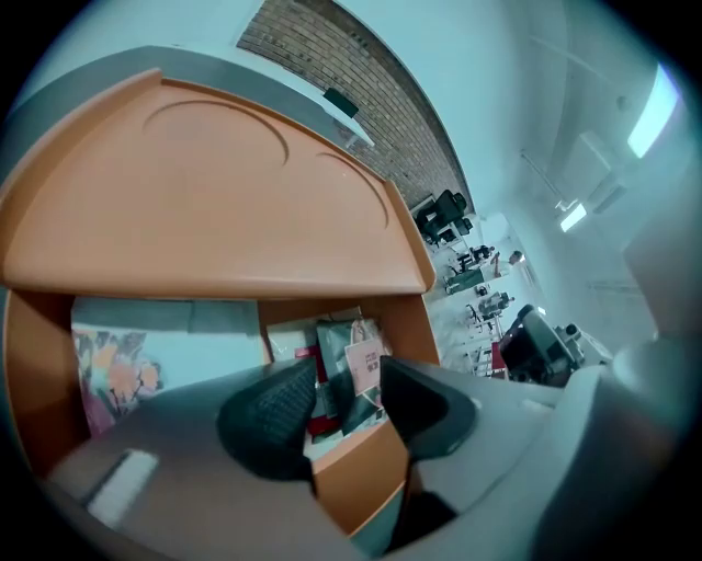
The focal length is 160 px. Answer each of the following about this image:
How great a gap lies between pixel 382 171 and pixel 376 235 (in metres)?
2.444

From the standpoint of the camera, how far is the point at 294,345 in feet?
0.343

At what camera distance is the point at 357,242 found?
96 millimetres

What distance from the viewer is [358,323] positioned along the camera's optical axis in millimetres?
137

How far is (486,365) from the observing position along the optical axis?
2401mm

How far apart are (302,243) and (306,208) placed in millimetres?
22

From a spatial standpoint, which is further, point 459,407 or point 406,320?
point 406,320

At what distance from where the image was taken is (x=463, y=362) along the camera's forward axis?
2.282 metres

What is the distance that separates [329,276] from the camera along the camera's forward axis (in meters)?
0.071

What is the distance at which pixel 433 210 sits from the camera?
2.196 metres

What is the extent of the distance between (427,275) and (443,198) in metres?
2.590

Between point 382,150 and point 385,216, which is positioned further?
point 382,150

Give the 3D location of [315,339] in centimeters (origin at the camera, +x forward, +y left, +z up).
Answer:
(11.5, 2.3, -4.3)

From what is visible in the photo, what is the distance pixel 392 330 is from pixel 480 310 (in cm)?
505.2

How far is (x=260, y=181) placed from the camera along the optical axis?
0.063 m

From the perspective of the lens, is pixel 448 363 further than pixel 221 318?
Yes

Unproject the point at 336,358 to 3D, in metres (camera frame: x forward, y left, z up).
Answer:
(0.107, 0.008, -0.054)
